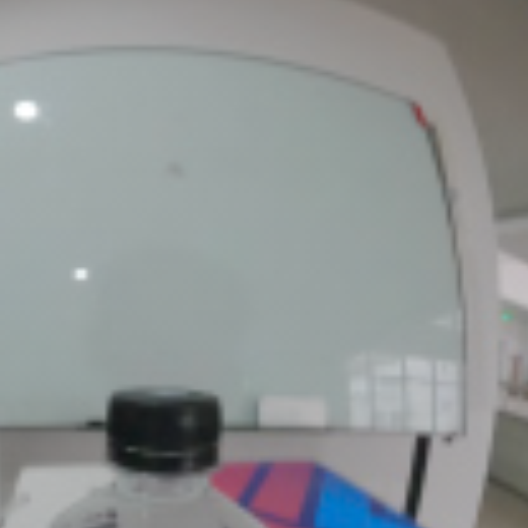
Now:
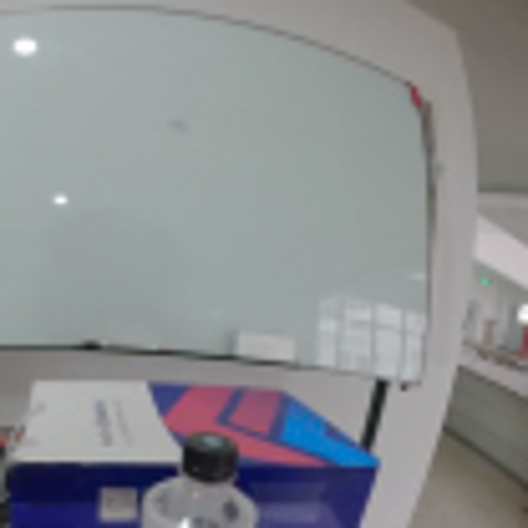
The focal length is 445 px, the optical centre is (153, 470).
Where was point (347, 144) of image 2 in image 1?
[358, 175]
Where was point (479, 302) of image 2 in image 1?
[505, 339]
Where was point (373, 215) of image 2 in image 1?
[395, 251]
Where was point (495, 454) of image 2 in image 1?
out of view
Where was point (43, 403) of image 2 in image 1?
[27, 496]
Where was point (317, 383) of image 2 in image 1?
[353, 447]
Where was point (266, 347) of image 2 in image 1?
[294, 412]
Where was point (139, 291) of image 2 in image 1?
[147, 360]
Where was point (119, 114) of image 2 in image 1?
[111, 164]
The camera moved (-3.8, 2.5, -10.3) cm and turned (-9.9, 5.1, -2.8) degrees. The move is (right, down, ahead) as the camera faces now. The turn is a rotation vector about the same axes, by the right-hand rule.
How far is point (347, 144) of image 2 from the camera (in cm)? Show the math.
In image 1: (358, 175)
Lens distortion: too large to triangulate
Depth by eye ≈ 74.8 cm
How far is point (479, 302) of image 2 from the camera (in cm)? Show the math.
In image 1: (505, 339)
Lens distortion: too large to triangulate
Depth by eye ≈ 334.1 cm
